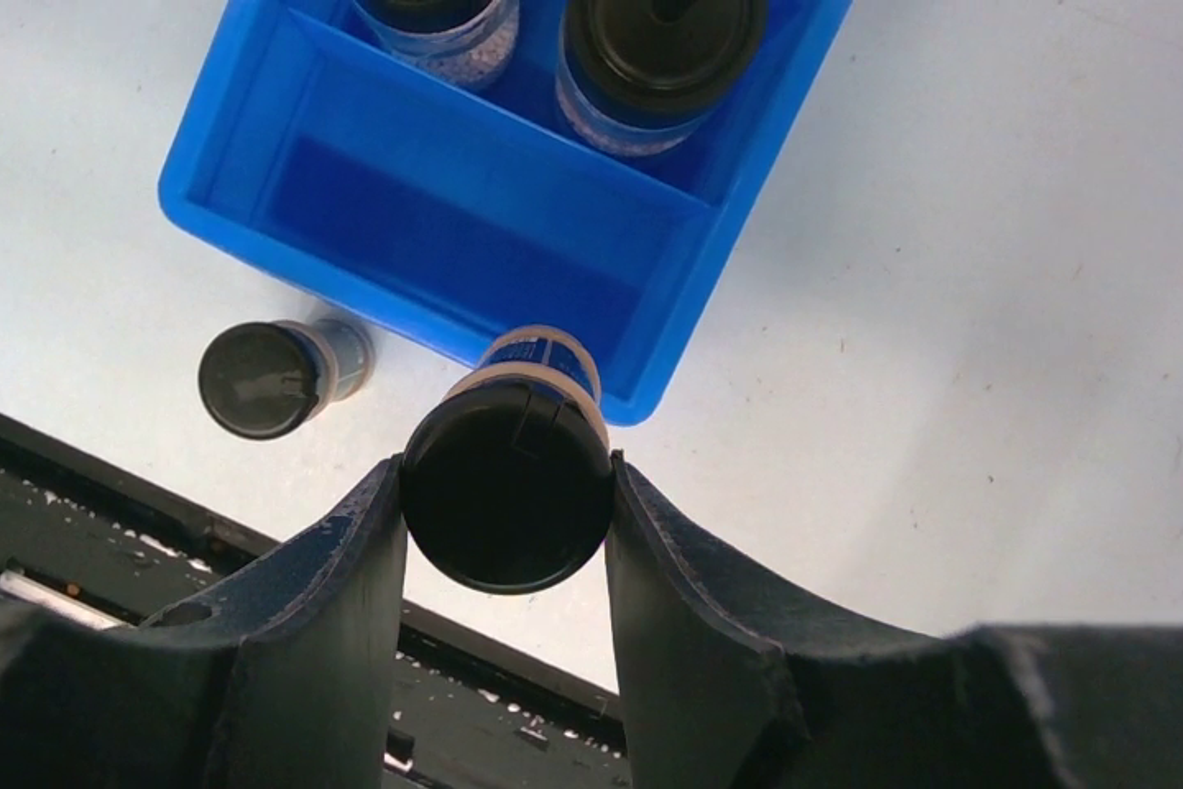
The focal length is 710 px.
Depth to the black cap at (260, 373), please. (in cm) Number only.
24.2

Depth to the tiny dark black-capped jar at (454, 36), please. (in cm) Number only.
24.5

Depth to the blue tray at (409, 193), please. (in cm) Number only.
33.2

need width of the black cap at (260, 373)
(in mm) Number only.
40

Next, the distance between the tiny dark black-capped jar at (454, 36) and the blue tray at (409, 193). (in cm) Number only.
9.6

